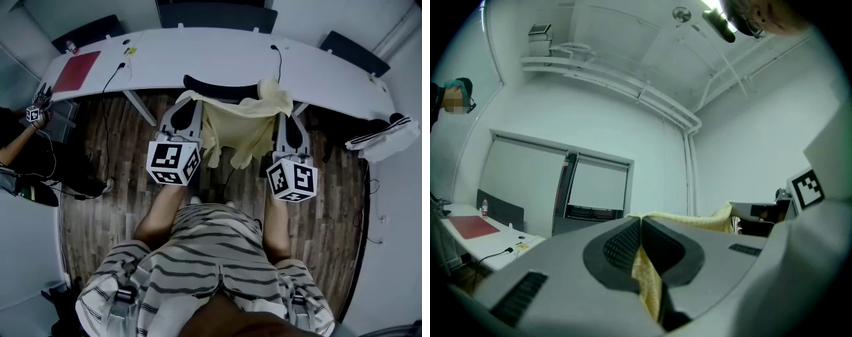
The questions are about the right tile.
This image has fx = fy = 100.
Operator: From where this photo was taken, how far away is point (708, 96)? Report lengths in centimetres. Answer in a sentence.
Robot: Point (708, 96) has a depth from the camera of 159.5 cm.
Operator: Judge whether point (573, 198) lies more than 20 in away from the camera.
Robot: yep
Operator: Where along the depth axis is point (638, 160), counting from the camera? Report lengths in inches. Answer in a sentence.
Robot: Point (638, 160) sits 52.1 in from the camera.
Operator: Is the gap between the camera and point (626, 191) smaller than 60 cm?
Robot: nope
